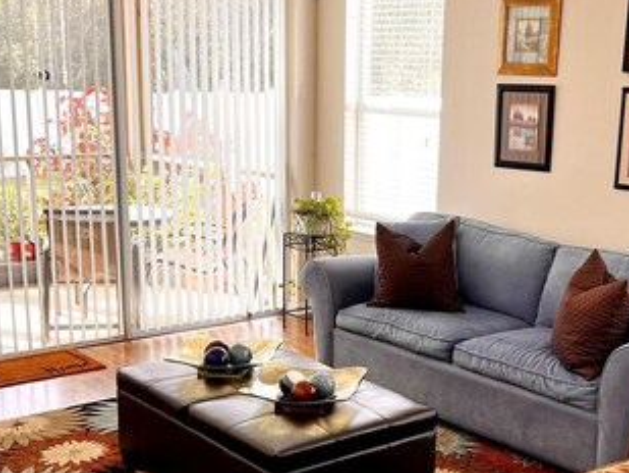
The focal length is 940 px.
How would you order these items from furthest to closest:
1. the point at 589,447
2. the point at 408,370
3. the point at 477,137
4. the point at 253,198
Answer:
the point at 253,198 > the point at 477,137 > the point at 408,370 > the point at 589,447

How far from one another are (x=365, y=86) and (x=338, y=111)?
27 centimetres

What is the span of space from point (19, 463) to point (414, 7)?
3299 millimetres

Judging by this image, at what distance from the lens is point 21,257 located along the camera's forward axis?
524cm

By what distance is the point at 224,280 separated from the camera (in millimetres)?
6082

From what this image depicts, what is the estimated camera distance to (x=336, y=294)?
4.80 m

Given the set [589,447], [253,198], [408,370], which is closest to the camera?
[589,447]

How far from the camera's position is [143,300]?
5.78 meters

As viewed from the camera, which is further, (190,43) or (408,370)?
(190,43)

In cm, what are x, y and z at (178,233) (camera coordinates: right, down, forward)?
(-81, -1, 583)

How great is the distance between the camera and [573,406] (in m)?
3.58

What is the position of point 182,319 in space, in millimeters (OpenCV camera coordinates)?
(-815, 519, 5971)

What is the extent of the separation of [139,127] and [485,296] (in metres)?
2.23

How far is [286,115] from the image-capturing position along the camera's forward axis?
6.22m

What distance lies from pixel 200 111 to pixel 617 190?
258 centimetres

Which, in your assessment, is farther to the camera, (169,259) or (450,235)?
(169,259)

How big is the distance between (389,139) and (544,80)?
1.30m

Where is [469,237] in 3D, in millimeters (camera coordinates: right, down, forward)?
(814, 4, 4894)

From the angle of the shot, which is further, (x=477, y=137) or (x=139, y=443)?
(x=477, y=137)

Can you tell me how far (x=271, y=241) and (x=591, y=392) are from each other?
315cm

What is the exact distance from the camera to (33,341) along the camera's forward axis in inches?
215

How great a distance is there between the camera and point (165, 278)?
5835 millimetres

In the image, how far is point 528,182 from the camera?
193 inches
